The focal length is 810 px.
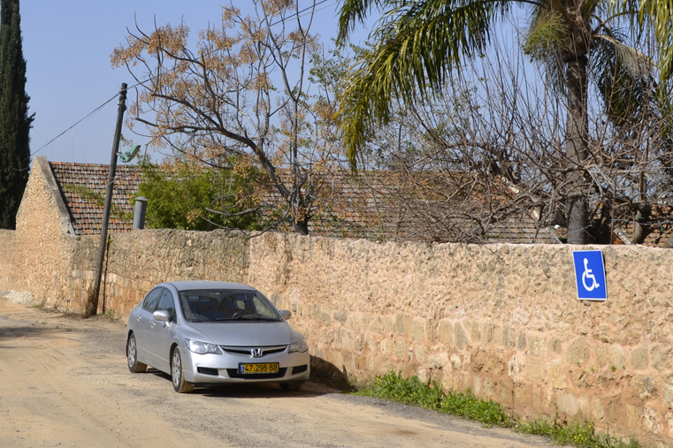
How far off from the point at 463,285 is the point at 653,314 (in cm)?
287

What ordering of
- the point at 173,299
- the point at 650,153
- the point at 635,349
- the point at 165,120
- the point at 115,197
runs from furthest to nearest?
the point at 115,197 → the point at 165,120 → the point at 173,299 → the point at 650,153 → the point at 635,349

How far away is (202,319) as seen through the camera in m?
11.8

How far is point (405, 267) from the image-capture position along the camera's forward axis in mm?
11252

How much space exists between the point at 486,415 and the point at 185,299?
495cm

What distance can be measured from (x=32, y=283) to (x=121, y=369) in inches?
759

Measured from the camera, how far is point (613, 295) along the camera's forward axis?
8177 mm

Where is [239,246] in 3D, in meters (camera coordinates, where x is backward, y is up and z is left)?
(-15.78, -0.44, 1.88)

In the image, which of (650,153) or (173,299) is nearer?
(650,153)

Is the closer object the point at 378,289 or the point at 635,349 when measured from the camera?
the point at 635,349

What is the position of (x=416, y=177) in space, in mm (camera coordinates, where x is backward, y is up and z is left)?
(-12301, 712, -1223)

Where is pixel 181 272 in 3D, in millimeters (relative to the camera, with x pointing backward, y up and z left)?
(-18042, -1073, 3412)

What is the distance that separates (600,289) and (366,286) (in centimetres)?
437

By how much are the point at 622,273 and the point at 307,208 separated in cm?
909

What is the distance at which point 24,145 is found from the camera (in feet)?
146

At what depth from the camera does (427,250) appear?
1091 centimetres

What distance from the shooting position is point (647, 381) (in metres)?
7.80

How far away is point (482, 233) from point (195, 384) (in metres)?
4.46

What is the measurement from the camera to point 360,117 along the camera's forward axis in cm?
1153

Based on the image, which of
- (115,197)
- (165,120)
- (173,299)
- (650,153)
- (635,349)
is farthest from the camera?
(115,197)

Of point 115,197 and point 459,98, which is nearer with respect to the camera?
point 459,98

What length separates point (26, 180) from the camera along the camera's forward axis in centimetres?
4536

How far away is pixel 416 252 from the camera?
436 inches
